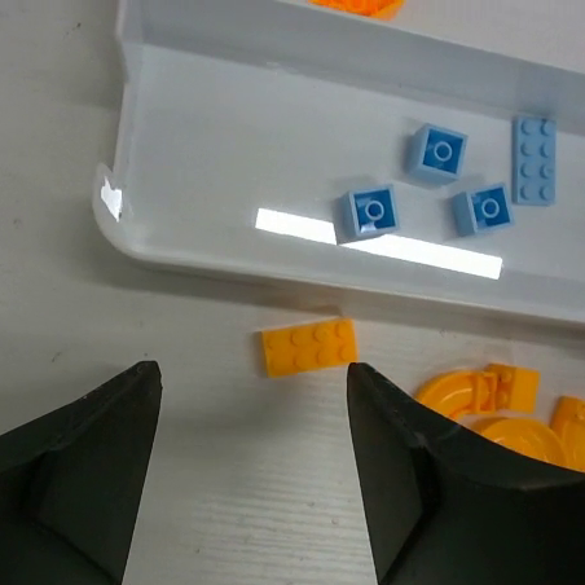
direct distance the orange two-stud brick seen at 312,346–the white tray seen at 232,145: 74 mm.
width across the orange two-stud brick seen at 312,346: 15 mm.
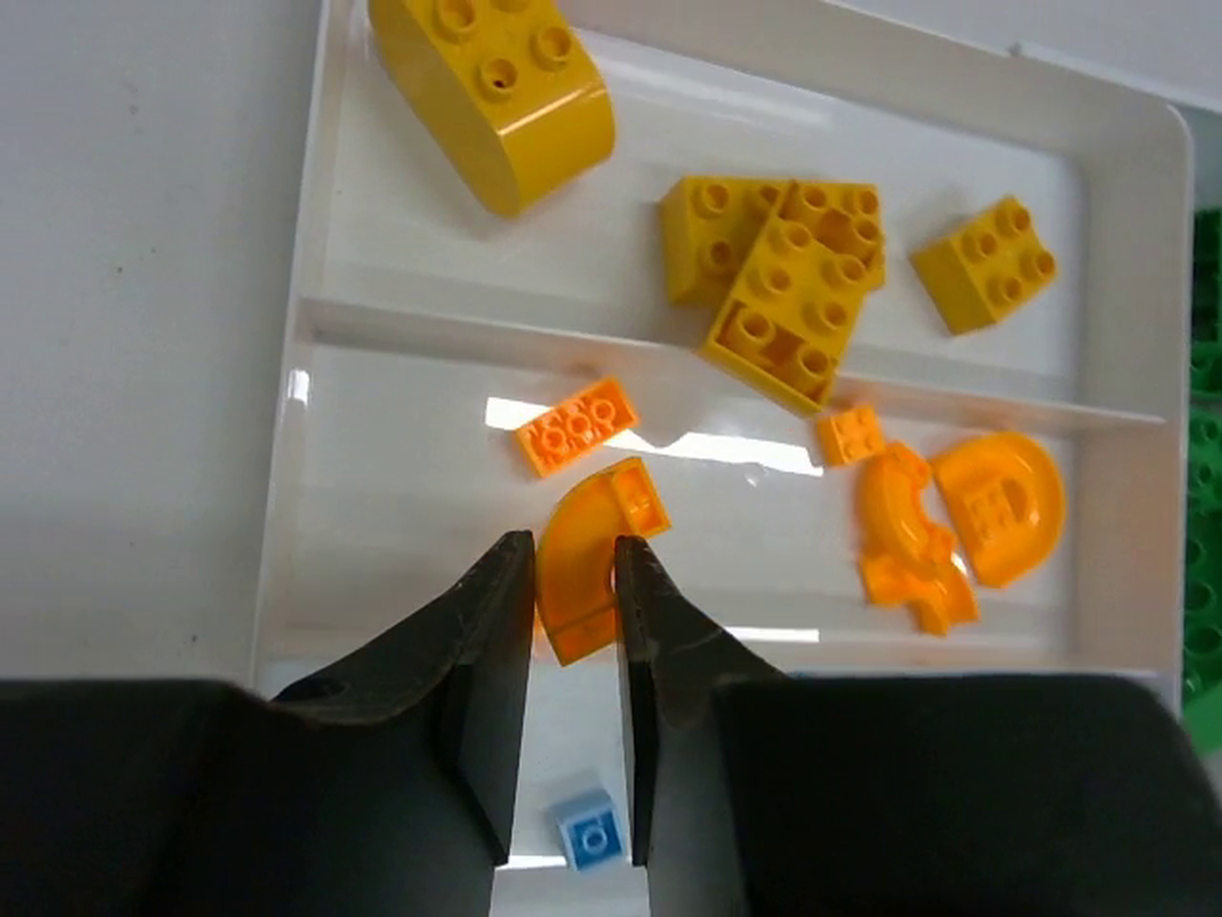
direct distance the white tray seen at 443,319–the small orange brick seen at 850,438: 127 mm.
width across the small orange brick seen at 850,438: 18 mm.
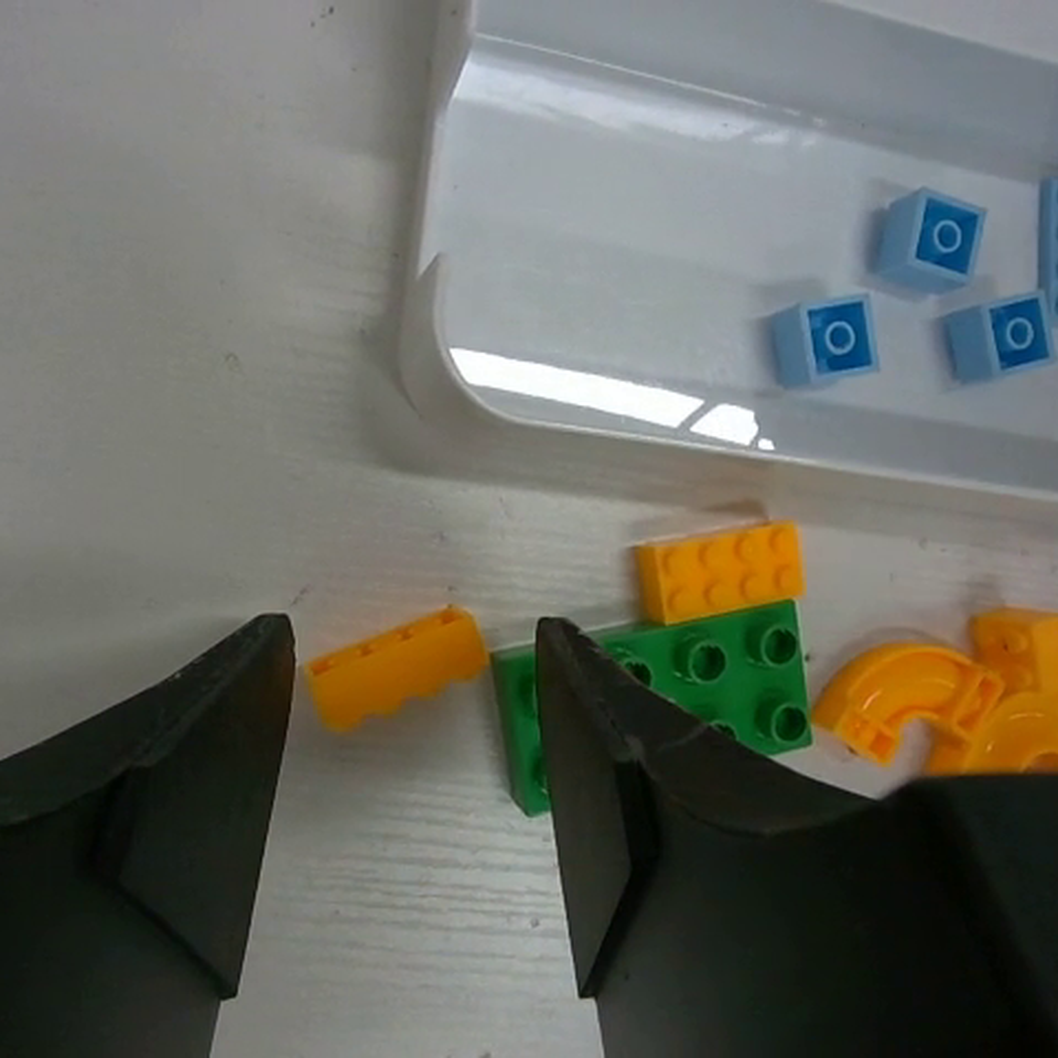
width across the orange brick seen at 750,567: 15 mm.
